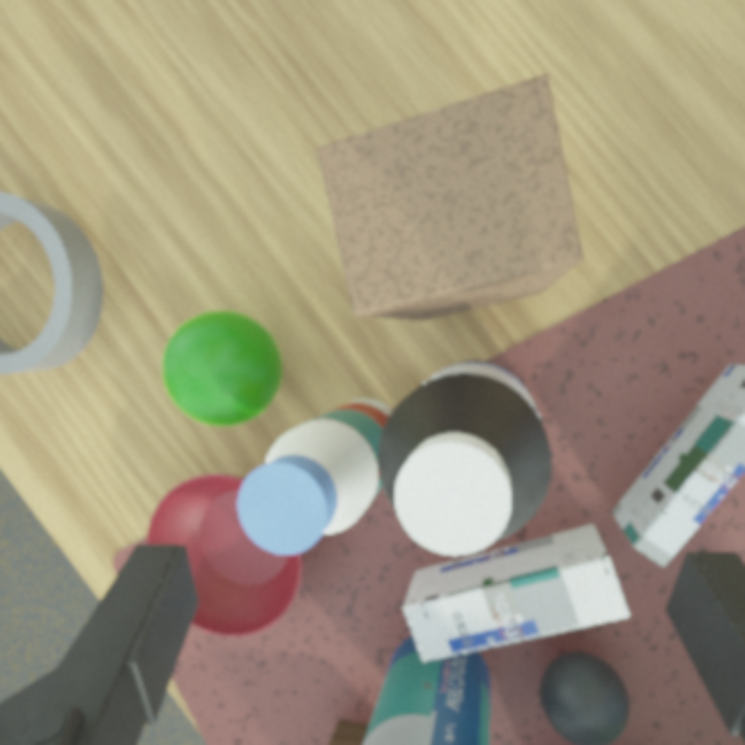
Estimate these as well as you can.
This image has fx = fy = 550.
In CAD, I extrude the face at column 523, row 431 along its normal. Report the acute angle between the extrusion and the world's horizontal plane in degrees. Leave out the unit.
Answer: 31
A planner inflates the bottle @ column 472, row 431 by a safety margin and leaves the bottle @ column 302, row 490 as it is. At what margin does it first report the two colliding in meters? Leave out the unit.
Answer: 0.007
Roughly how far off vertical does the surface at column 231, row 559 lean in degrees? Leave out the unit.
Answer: 90
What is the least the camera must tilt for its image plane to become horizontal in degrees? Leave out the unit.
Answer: 14
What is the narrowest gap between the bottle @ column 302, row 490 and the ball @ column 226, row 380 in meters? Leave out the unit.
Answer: 0.025
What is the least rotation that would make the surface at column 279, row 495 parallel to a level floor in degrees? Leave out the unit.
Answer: 0
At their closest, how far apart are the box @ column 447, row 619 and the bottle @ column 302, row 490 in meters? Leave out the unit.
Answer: 0.052
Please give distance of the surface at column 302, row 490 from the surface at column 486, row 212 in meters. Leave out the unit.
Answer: 0.098
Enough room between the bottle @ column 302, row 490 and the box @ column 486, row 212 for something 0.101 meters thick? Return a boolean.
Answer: False
